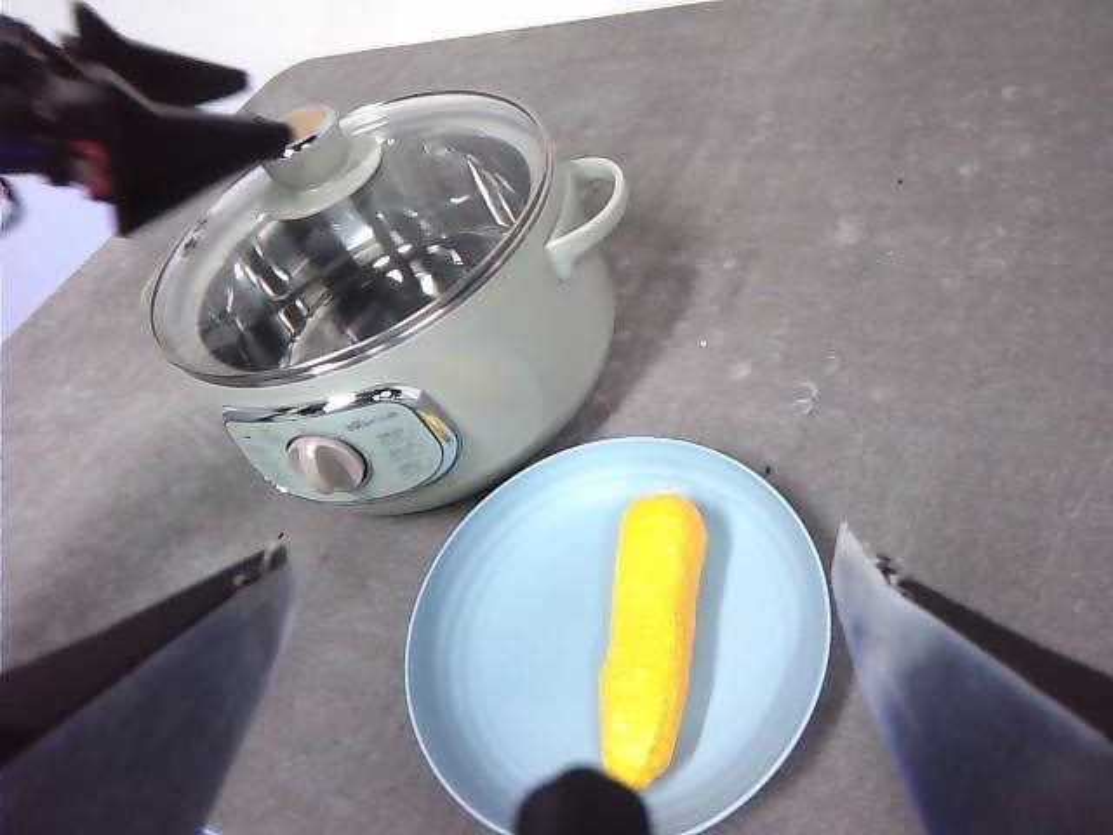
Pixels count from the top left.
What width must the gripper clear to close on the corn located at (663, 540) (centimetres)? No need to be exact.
4 centimetres wide.
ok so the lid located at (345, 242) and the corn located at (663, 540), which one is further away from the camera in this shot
The lid is farther.
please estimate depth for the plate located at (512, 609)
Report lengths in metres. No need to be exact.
Estimated at 0.40 metres.
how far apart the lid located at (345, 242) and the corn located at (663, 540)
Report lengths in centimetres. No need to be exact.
About 31 centimetres apart.
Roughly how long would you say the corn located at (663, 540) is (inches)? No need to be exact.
That's around 5 inches.
